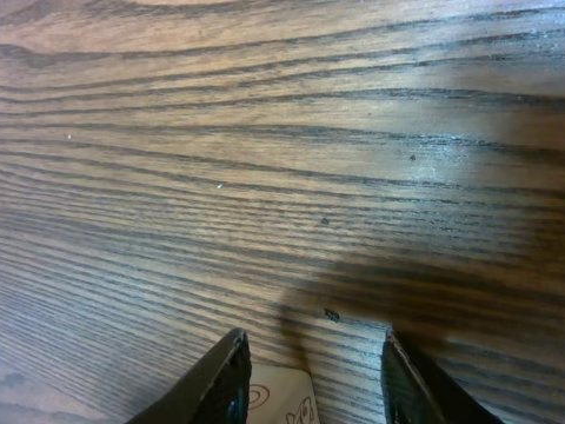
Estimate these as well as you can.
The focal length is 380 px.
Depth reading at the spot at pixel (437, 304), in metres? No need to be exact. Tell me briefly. Approximately 0.09 m.
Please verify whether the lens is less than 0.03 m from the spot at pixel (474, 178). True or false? False.
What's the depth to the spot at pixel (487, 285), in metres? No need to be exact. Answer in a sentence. The spot at pixel (487, 285) sits about 0.08 m away.
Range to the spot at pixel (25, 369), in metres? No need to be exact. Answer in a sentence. It's roughly 0.21 m from the lens.
